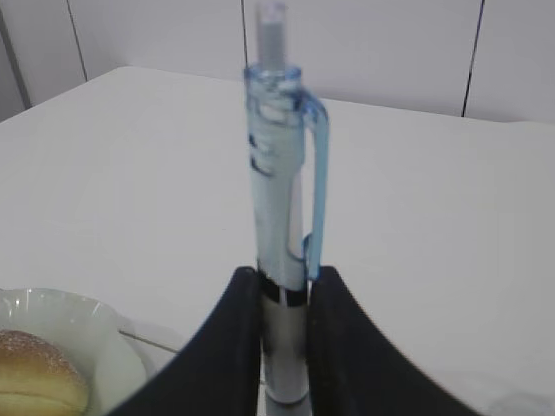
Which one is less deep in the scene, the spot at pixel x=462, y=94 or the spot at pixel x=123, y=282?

the spot at pixel x=123, y=282

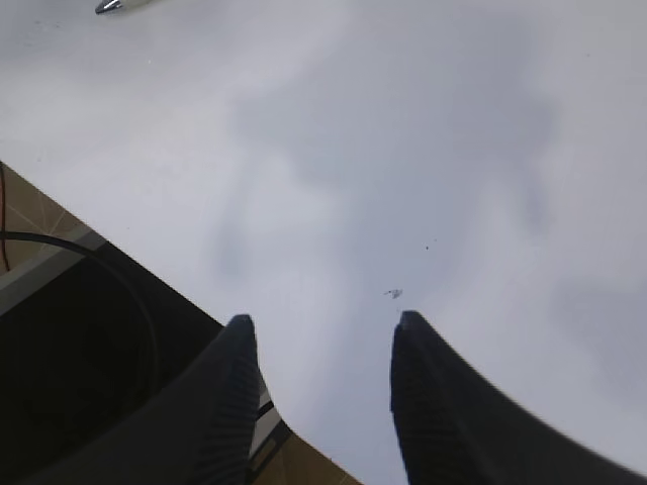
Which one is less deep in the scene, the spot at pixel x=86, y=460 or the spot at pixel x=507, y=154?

the spot at pixel x=86, y=460

